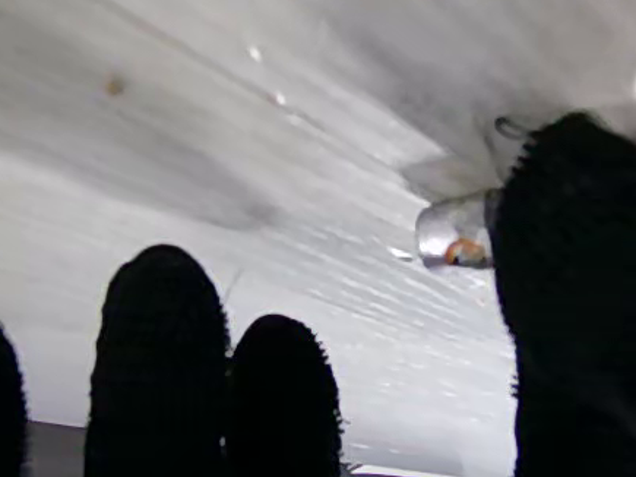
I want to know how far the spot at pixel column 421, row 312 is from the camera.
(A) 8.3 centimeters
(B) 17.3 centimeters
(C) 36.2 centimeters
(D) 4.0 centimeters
B
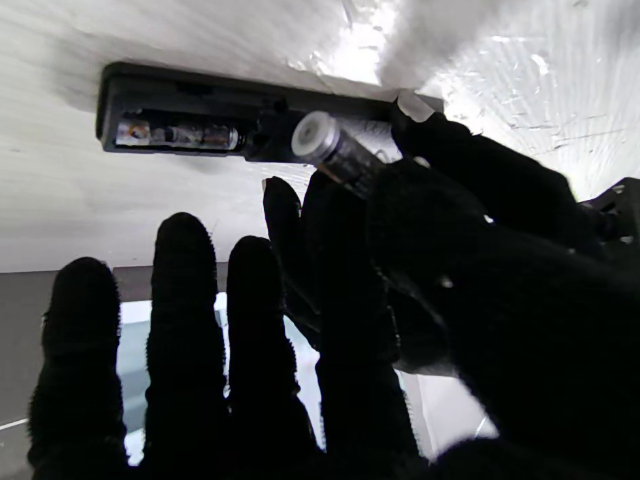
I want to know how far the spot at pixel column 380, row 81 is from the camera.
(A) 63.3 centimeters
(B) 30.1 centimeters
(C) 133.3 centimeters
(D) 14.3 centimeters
D
